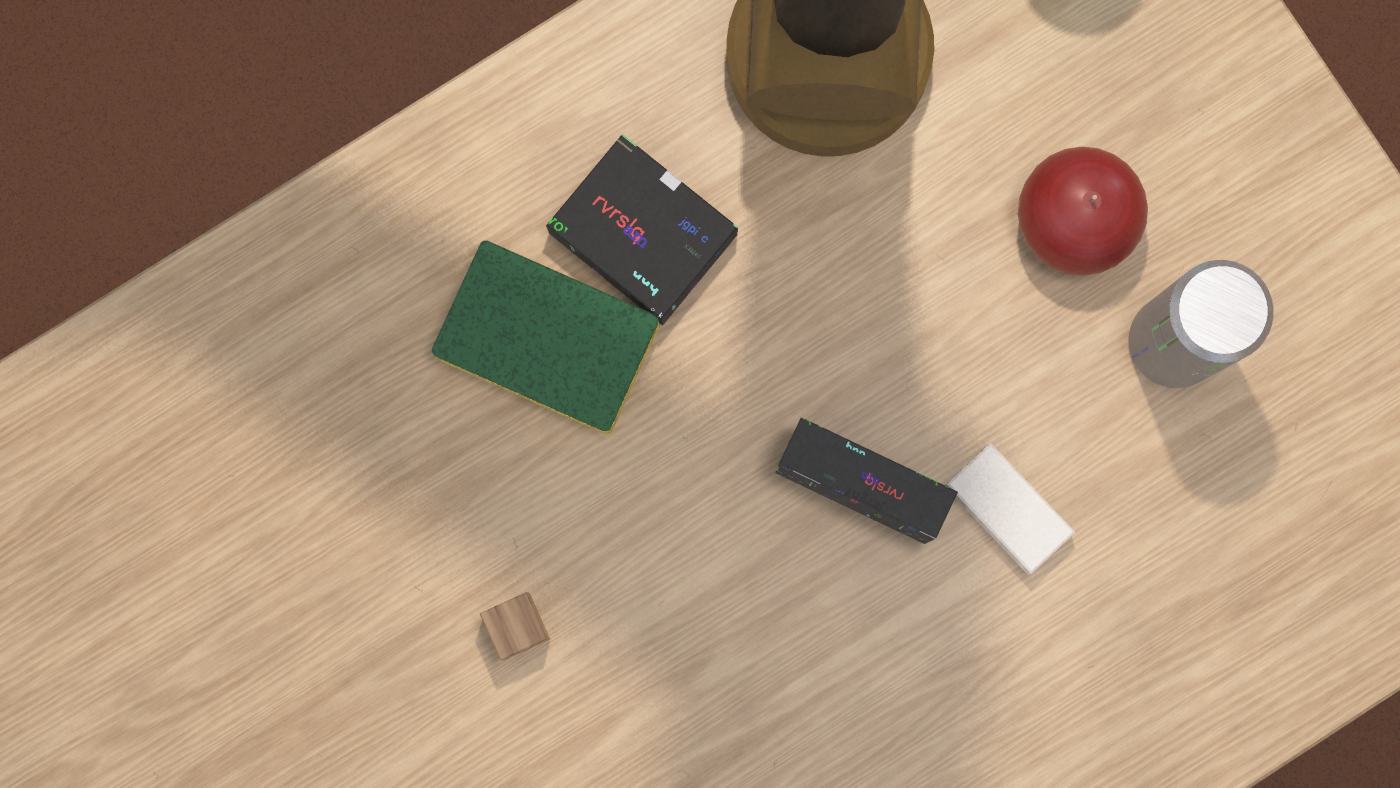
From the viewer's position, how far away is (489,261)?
1.381m

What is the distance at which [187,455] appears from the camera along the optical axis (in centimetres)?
139.7

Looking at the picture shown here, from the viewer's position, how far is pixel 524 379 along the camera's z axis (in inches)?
54.10

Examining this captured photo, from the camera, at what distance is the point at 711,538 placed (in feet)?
4.566

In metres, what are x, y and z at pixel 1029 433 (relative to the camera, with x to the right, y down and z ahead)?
(0.185, 0.022, 1.397)

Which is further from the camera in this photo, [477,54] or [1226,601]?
[477,54]

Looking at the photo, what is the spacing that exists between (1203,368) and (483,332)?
1.282 feet

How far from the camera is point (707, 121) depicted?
55.73 inches

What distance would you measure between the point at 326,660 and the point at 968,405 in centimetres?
38.6

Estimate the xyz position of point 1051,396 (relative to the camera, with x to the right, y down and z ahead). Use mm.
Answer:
(197, 1, 1399)

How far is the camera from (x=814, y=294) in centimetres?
140.5

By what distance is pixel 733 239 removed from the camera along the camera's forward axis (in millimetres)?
1406

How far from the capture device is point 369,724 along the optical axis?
1382 mm

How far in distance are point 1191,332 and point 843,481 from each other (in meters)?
0.198

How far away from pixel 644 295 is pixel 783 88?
0.154 metres

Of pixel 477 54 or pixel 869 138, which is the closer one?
pixel 869 138

